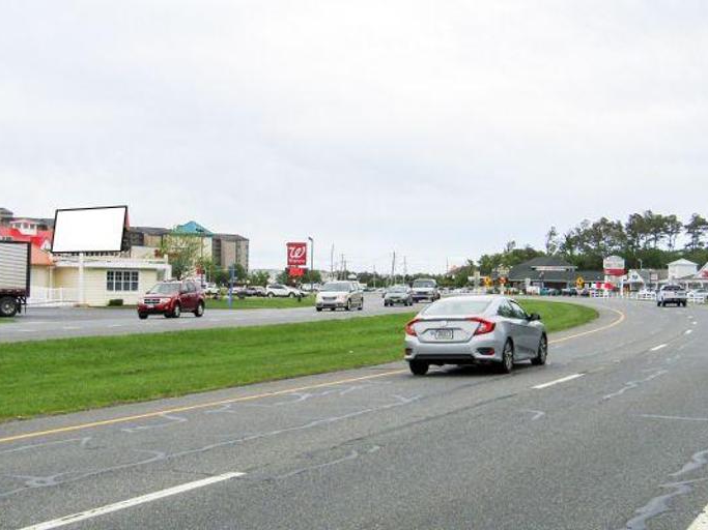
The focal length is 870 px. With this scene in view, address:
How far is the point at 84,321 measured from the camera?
37.6 meters

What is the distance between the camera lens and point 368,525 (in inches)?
231

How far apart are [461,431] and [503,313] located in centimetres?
793

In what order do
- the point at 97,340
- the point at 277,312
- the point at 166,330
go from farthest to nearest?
the point at 277,312 → the point at 166,330 → the point at 97,340

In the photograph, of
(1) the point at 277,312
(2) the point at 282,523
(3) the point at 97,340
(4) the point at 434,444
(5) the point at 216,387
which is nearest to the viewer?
(2) the point at 282,523

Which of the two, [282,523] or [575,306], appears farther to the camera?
[575,306]

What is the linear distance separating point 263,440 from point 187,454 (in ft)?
3.39

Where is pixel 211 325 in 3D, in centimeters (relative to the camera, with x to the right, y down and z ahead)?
(-541, 231, 3324)

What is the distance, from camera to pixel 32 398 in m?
13.5

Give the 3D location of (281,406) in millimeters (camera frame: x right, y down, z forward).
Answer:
(-1016, 1983, 12220)

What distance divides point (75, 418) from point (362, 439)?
4.21 m

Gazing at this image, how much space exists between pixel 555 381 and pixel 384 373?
3817 millimetres

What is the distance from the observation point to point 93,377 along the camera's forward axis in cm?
1741

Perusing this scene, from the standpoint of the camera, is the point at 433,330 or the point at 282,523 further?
the point at 433,330

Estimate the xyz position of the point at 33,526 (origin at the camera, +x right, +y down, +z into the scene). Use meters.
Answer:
(-2.15, 1.76, 5.88)

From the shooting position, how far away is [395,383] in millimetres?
15306

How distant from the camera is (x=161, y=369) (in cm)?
1918

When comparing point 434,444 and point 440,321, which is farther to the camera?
point 440,321

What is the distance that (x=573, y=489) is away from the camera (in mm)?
6918

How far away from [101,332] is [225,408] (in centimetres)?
1730

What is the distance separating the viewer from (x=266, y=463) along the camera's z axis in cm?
802

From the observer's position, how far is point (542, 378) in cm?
1570

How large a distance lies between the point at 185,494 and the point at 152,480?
62 cm
